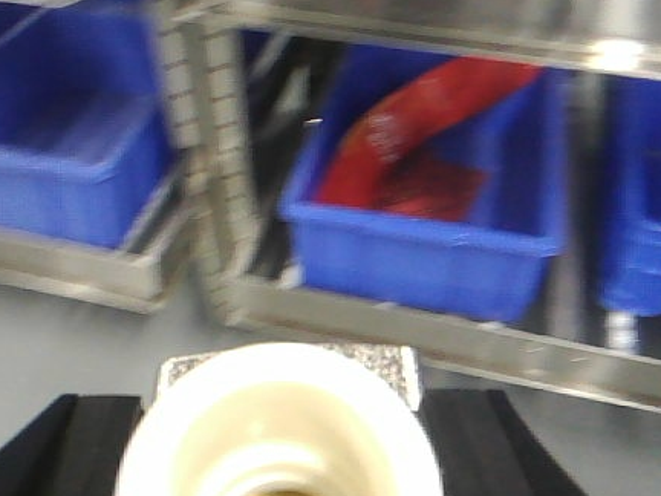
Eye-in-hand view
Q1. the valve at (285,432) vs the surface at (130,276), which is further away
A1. the surface at (130,276)

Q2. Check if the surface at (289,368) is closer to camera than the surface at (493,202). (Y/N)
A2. Y

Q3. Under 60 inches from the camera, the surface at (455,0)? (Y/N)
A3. Y

